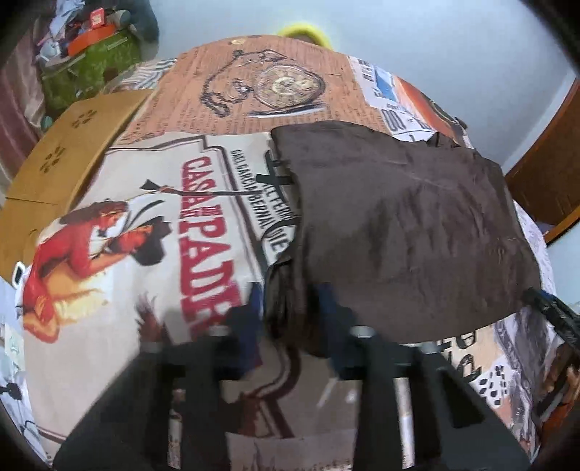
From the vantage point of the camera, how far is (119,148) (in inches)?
8.79

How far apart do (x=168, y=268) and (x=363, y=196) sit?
0.491 ft

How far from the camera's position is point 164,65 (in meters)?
0.482

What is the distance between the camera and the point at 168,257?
135 mm

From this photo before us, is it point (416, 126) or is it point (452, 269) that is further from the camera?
point (416, 126)

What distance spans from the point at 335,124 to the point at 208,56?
35.2 centimetres

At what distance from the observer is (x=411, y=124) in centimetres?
29.0

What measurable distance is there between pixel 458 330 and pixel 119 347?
0.230 meters

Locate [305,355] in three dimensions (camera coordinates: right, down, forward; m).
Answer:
(0.008, 0.066, 0.108)

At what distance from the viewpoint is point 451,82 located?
2.926 ft

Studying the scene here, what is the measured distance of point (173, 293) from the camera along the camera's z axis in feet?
0.395

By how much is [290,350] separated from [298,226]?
0.079m

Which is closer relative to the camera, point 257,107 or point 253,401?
point 253,401

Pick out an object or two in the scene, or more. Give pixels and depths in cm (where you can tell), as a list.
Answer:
- dark brown garment (399, 225): 14.4 cm
- printed bedspread (145, 254): 13.4 cm
- tan cardboard sheet (69, 159)

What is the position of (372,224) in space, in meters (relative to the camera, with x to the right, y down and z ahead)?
(0.056, -0.007, 0.145)

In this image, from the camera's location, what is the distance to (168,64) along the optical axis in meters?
0.486

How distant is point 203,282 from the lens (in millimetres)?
126
